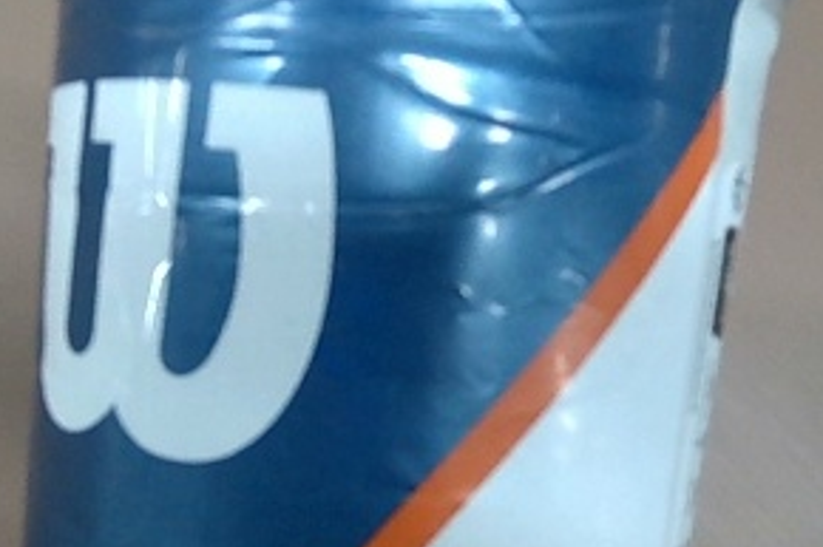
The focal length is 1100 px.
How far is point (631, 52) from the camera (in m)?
0.093
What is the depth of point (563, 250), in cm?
9.4
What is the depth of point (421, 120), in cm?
9.0
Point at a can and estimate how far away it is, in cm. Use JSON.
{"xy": [376, 477], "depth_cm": 9.4}
